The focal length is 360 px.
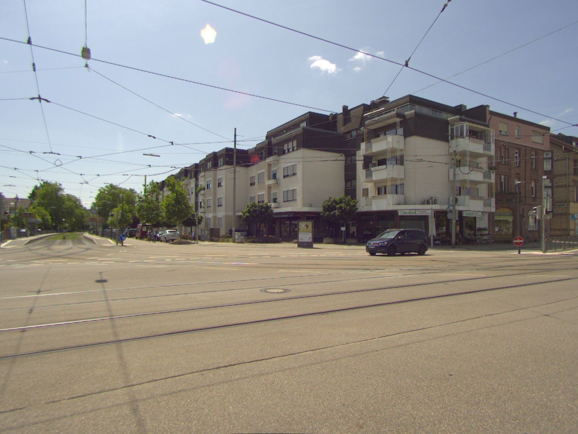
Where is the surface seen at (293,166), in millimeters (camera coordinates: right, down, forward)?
(496, -5570, 41101)

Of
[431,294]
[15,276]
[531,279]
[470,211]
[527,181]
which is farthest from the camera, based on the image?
[527,181]

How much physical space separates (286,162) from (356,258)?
26806mm

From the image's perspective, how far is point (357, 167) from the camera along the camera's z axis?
40848mm

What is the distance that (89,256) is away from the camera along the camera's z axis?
612 inches

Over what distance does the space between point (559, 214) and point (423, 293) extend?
185ft

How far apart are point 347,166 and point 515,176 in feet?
67.9

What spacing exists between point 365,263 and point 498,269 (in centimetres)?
468

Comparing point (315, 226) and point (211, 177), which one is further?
point (211, 177)

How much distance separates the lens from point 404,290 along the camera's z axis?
338 inches

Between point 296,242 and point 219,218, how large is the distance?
22.1 metres

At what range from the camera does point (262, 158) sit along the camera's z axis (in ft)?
152

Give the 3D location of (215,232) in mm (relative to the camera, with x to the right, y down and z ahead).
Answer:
(-9063, 1828, 43480)

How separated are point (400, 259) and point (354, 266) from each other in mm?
4378

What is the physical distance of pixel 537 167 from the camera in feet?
156

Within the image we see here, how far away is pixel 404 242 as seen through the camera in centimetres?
2224

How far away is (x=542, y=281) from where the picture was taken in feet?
33.9

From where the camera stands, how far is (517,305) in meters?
7.07

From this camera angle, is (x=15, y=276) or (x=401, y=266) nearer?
(x=15, y=276)

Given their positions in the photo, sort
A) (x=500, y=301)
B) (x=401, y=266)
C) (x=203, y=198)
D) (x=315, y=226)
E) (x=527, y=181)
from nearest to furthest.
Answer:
1. (x=500, y=301)
2. (x=401, y=266)
3. (x=315, y=226)
4. (x=527, y=181)
5. (x=203, y=198)

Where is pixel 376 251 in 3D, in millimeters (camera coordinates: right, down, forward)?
(5533, 2106, 22799)

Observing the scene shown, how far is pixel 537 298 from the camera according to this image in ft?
25.4

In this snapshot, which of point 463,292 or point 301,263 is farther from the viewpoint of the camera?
point 301,263
